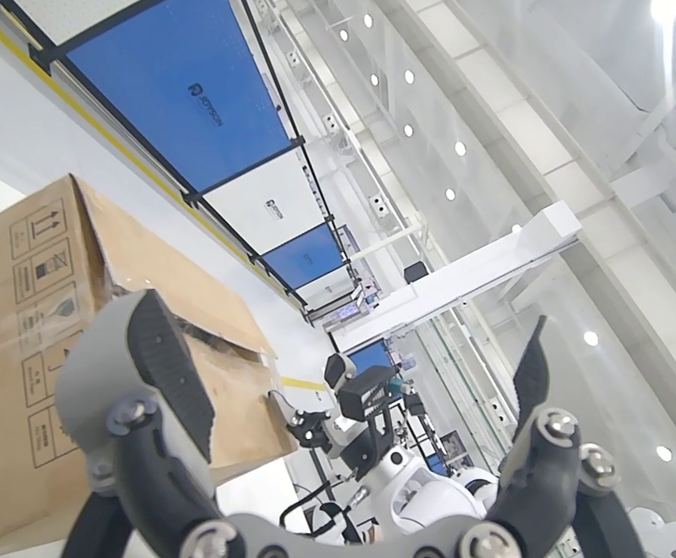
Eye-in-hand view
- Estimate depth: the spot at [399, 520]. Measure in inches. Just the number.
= 14.8
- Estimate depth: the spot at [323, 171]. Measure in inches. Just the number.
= 274.3
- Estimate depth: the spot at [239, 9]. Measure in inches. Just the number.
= 88.0
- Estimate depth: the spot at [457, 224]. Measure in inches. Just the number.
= 270.6
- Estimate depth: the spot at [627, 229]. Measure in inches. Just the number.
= 182.7
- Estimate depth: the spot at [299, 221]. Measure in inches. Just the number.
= 170.5
